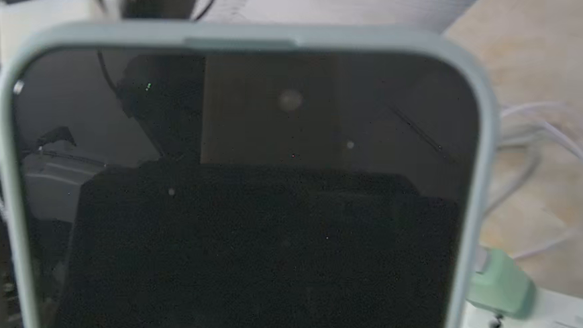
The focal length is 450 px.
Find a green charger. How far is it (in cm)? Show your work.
Pixel: (502, 290)
Edge pixels: (497, 313), (509, 257)
Apparent size = sqrt((509 - 497)**2 + (313 - 257)**2) = 57 px
Physical size ~ 3.8 cm
Distance = focal length * physical size / apparent size = 450 * 3.8 / 57 = 30.0 cm
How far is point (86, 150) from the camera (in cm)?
6.7
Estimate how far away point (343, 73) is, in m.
0.064
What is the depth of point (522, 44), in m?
0.490
